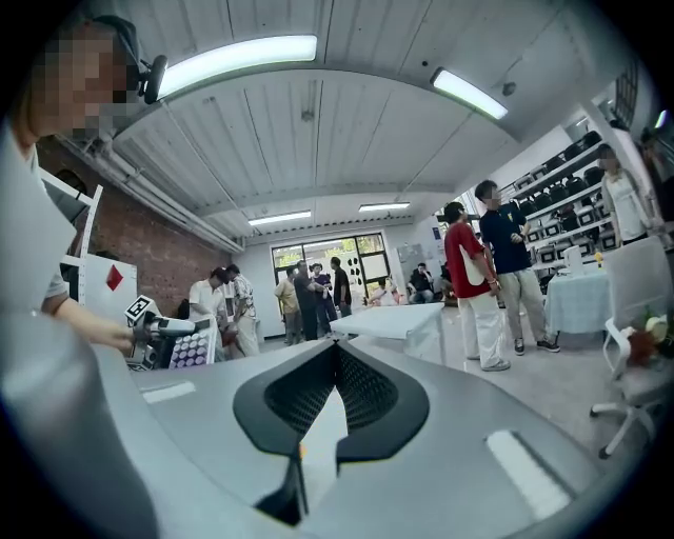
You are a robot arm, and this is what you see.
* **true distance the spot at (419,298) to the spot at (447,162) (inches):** 114
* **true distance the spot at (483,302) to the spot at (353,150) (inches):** 95
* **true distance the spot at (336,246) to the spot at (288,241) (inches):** 56
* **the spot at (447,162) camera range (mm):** 2376
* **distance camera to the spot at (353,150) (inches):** 79
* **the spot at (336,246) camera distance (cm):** 474
